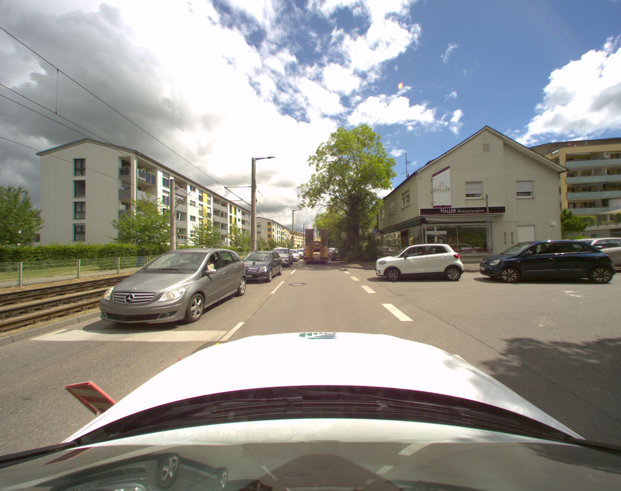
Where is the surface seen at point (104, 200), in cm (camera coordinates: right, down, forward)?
(-2648, -543, 2924)

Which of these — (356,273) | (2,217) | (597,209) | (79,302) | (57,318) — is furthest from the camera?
(597,209)

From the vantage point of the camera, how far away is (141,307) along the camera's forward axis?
14.4ft

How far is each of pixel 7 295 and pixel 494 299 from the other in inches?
651

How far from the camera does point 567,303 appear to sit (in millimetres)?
5527

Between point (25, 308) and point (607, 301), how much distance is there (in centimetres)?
1617

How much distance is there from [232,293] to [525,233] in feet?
66.1

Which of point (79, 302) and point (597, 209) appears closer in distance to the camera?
point (79, 302)

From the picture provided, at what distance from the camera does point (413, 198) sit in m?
17.3

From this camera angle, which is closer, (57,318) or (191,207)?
(57,318)

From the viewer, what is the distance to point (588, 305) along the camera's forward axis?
5.31 meters

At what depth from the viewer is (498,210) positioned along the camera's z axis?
16.2 meters

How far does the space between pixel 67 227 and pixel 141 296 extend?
3759 centimetres

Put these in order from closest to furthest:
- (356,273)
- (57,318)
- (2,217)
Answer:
(57,318) < (356,273) < (2,217)

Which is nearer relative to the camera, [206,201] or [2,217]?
[2,217]

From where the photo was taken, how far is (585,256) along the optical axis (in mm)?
8033

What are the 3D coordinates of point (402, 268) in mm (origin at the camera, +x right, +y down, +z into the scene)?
(3788, 1046, 10037)

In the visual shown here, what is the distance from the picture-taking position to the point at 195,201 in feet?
142

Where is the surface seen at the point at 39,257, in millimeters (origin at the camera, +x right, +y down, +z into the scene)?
(-22598, 1075, 19095)

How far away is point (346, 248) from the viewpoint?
76.5 ft

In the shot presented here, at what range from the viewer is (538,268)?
8.39 m

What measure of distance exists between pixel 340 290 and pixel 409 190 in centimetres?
1306

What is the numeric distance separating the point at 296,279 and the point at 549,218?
1868cm
